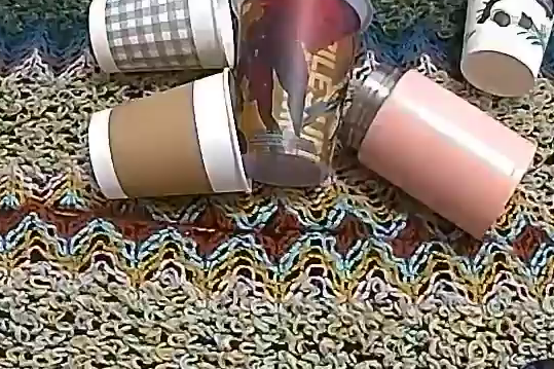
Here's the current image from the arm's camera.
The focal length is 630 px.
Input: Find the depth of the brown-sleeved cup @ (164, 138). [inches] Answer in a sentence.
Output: The brown-sleeved cup @ (164, 138) is at a depth of 13.2 in.
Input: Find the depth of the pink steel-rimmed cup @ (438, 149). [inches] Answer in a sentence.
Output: The pink steel-rimmed cup @ (438, 149) is at a depth of 13.0 in.
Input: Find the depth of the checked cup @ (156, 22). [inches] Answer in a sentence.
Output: The checked cup @ (156, 22) is at a depth of 14.8 in.
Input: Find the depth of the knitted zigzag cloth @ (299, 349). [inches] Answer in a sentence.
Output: The knitted zigzag cloth @ (299, 349) is at a depth of 13.4 in.
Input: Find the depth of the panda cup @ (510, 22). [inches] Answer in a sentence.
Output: The panda cup @ (510, 22) is at a depth of 14.5 in.
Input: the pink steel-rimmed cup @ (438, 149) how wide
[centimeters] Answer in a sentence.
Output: The physical width of the pink steel-rimmed cup @ (438, 149) comes out to 6.3 cm.
